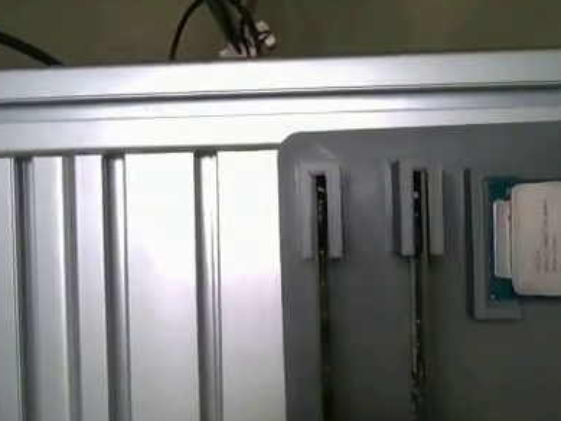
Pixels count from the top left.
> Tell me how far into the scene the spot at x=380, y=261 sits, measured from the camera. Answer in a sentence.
The depth of the spot at x=380, y=261 is 224 millimeters.
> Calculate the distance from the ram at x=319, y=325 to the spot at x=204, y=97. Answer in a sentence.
The distance separating the ram at x=319, y=325 and the spot at x=204, y=97 is roughly 106 millimeters.
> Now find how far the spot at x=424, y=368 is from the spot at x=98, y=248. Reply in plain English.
Straight-line distance, the spot at x=98, y=248 to the spot at x=424, y=368: 144 millimeters.
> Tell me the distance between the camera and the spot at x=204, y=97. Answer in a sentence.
Measured from the camera, the spot at x=204, y=97 is 242 millimeters away.
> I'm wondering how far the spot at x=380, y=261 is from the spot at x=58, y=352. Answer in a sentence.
Between the spot at x=58, y=352 and the spot at x=380, y=261, the distance is 143 millimeters.
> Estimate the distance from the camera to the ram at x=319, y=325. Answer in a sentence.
As far as I can tell, the ram at x=319, y=325 is 219 millimeters from the camera.
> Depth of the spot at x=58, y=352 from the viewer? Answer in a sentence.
From the lens, the spot at x=58, y=352 is about 242 millimeters away.
